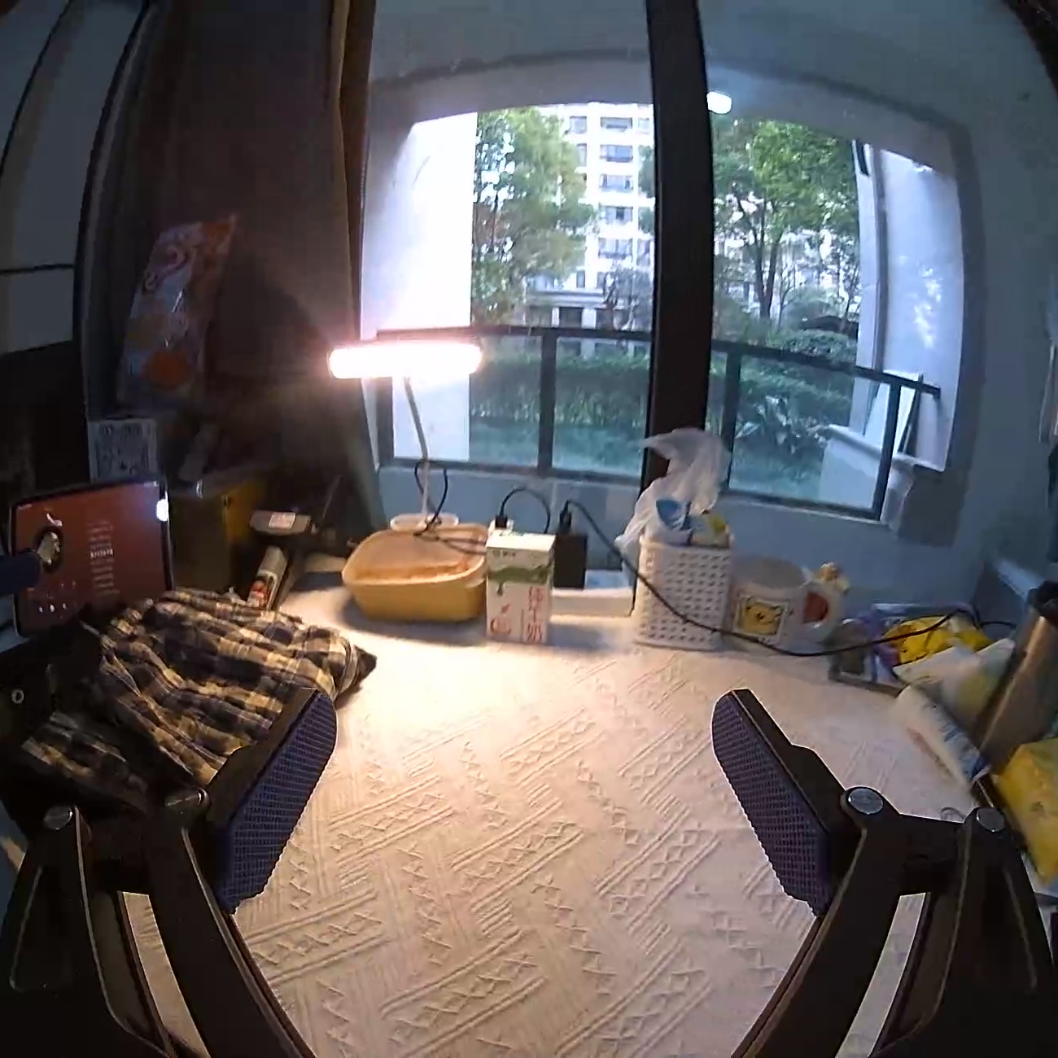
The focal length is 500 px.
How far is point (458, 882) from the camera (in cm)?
26.0
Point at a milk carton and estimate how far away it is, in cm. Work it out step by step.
Pixel: (518, 589)
Opposite edges: (514, 640), (521, 532)
Span in pixels = √((521 - 514)² + (640 - 532)²) = 108 px
Physical span ≈ 11.2 cm
Depth = focal length · physical span / span in pixels = 500 · 11.2 / 108 = 51.9 cm
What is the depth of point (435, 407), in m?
2.185
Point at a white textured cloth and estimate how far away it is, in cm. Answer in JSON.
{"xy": [526, 861], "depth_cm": 27.8}
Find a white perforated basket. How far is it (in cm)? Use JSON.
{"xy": [693, 578], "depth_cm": 48.1}
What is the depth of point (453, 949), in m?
0.215
